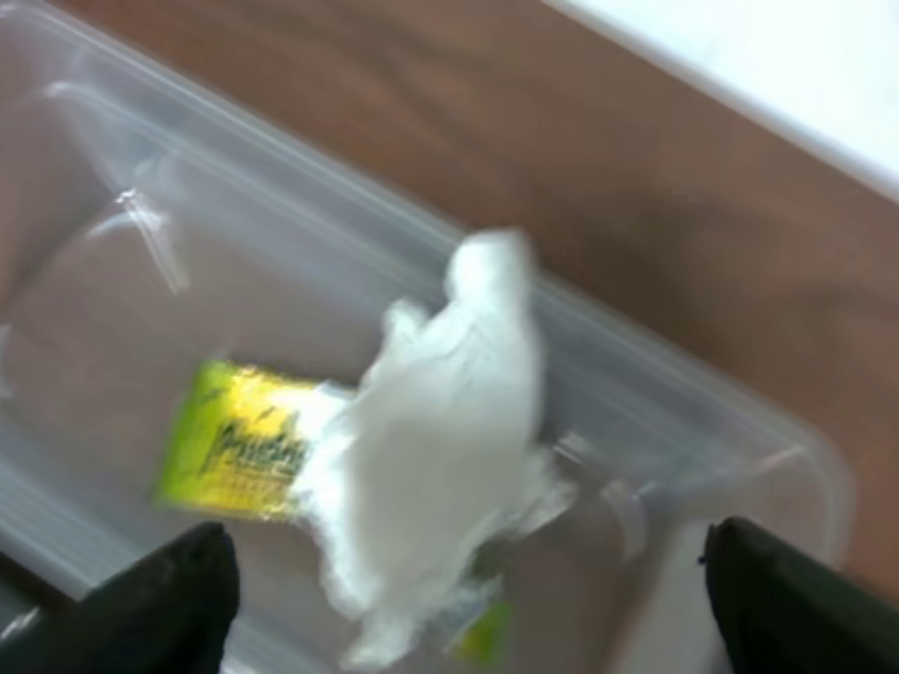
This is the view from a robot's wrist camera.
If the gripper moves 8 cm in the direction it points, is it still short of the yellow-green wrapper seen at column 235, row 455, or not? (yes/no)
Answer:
yes
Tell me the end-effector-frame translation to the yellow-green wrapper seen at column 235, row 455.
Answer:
9.6 cm to the left, then 8.2 cm down, then 13.3 cm forward
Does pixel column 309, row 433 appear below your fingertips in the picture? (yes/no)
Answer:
no
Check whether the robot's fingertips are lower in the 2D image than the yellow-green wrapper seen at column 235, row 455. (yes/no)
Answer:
yes
